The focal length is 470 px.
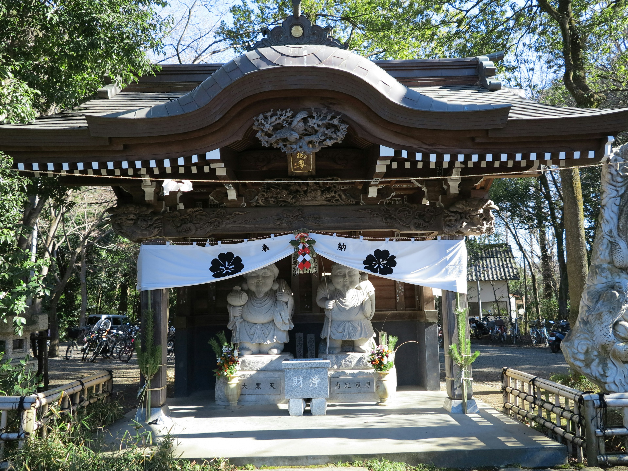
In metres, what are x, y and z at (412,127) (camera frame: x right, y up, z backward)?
(1.19, 1.31, -5.68)

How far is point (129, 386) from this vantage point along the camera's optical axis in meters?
9.79

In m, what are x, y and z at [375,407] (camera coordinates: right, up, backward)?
(0.91, -2.55, -6.93)

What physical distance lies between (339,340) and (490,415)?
2.56 metres

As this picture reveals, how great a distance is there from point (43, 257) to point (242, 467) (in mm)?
12280

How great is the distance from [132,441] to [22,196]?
3177 mm

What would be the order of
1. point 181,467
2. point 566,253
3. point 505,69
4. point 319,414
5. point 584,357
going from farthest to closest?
point 505,69 > point 566,253 > point 319,414 > point 584,357 > point 181,467

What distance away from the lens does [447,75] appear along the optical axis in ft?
25.7

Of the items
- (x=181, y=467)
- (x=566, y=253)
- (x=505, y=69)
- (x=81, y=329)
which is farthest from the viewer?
(x=81, y=329)

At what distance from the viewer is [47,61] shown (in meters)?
8.04

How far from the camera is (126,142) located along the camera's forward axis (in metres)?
5.71

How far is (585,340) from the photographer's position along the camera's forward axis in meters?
5.54

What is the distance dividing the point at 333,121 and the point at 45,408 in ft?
14.8

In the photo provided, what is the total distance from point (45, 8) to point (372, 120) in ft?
15.6

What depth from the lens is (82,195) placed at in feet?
53.2

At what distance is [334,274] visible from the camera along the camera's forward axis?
26.0ft

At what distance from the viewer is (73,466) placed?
422cm

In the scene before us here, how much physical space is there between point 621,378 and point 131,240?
6.34 m

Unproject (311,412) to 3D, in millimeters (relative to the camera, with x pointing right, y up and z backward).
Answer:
(-28, -2469, -6523)

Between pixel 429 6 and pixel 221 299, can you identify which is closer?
pixel 221 299

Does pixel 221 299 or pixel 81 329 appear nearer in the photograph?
pixel 221 299

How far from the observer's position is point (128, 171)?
5.90 m

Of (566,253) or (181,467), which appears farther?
(566,253)
